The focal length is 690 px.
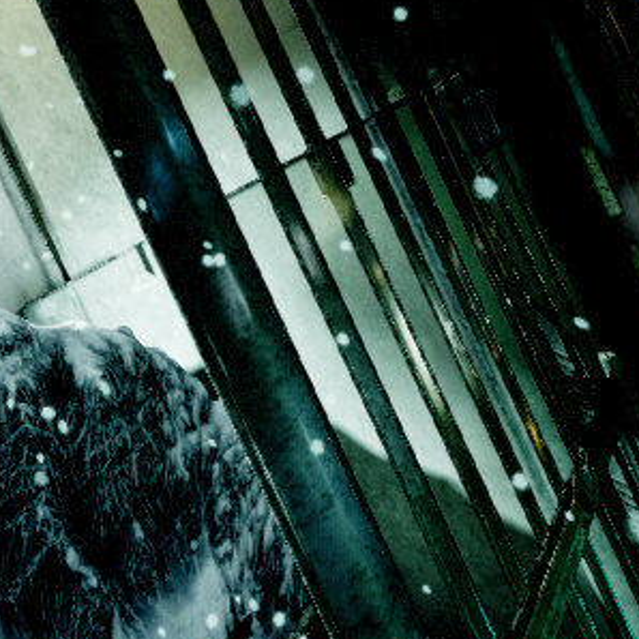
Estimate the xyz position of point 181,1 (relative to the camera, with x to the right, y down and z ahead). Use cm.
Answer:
(-20, -47, 101)

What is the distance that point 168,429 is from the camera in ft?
8.87

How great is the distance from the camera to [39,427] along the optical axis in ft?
7.41

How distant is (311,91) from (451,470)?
1.40 meters

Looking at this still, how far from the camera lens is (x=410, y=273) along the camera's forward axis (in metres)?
2.31

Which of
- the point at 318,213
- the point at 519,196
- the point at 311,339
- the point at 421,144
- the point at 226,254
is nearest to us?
the point at 226,254

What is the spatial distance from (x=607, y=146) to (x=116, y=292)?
2067 millimetres

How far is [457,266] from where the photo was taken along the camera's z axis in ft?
4.69

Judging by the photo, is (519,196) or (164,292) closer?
(519,196)

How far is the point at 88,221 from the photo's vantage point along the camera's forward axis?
3026mm

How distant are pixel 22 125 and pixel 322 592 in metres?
2.69

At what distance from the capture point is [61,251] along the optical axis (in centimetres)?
316

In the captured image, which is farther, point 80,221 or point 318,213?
point 80,221

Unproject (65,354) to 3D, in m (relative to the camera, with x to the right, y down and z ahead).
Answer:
(-0.77, 0.08, 2.44)

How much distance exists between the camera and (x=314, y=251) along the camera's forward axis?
1071 millimetres

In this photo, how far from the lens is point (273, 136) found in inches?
95.5

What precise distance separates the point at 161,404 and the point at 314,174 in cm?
100

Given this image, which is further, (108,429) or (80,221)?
(80,221)

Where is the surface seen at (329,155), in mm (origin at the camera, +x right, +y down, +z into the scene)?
(18, -288, 1185)

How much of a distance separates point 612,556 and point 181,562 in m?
1.42

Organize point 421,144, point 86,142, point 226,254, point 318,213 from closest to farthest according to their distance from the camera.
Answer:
1. point 226,254
2. point 421,144
3. point 318,213
4. point 86,142

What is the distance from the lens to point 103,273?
3.07m

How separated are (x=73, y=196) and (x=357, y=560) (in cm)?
246
